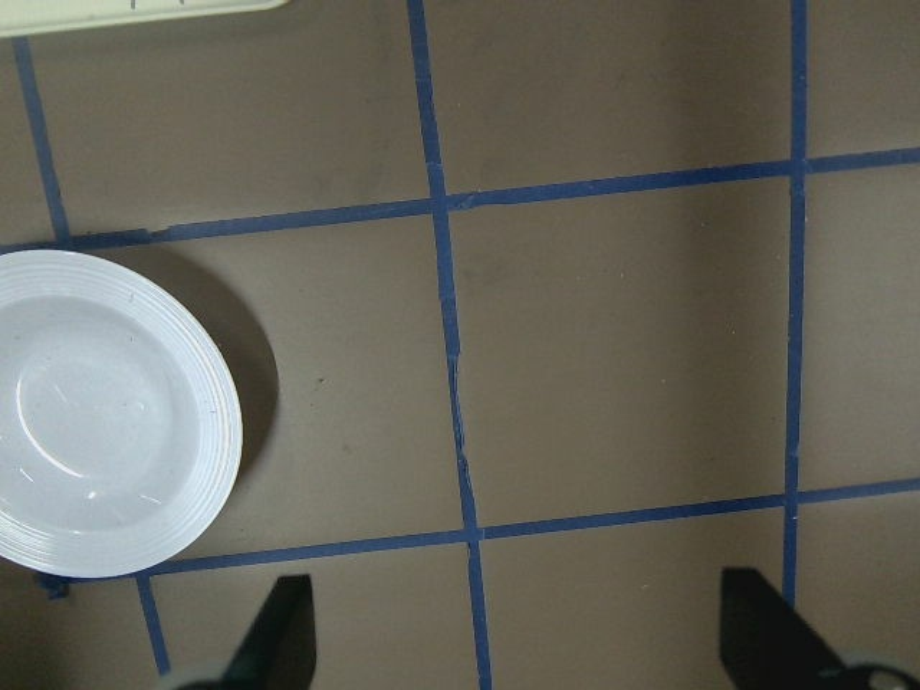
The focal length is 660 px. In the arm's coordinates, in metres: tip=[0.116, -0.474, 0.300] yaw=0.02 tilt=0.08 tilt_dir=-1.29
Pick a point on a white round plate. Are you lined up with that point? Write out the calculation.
White round plate: at (122, 423)
Spot straight below the gripper: (472, 353)
Offset right in the image ≈ -0.239 m
Offset up in the image ≈ -0.041 m
Image right, in the arm's axes = (cos(yaw), sin(yaw)) = (cos(0.02), sin(0.02)) = (1.000, 0.020)
Image up, in the arm's axes = (-sin(yaw), cos(yaw)) = (-0.020, 1.000)
Move = offset right × image right + offset up × image up = -0.239 × (1.000, 0.020) + (-0.041) × (-0.020, 1.000) = (-0.238, -0.046) m
New position = tip + move = (0.116, -0.474) + (-0.238, -0.046) = (-0.122, -0.520) m
Distance to move = √((-0.238)² + (-0.046)²) = 0.242 m
Lined up (within 0.02 m)? 0.242 ≥ 0.02, so no
